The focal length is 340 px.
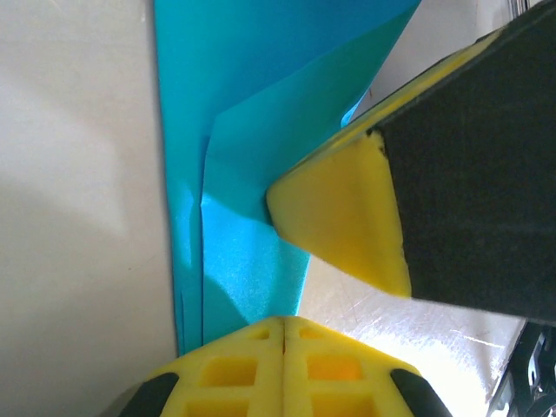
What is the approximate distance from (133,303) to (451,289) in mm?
64

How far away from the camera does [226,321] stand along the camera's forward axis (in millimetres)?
85

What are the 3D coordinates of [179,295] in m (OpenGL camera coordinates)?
(-0.023, -0.020, -0.078)

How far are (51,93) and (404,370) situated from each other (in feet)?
0.273

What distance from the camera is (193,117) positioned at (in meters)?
0.079

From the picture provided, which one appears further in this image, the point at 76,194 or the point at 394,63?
the point at 394,63

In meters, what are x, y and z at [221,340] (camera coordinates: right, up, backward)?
(-0.013, -0.030, -0.077)

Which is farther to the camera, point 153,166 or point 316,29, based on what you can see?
point 316,29

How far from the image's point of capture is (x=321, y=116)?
10.8 centimetres

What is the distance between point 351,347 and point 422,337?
0.101 metres

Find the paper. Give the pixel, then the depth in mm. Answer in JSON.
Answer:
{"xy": [248, 174], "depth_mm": 89}

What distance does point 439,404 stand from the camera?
0.054m

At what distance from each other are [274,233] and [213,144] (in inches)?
1.16

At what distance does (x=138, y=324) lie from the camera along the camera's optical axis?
0.072 meters

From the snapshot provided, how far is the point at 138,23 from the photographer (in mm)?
73

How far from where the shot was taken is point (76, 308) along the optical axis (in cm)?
6.5

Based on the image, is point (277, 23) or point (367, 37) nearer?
point (277, 23)

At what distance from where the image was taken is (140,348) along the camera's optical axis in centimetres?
7.3
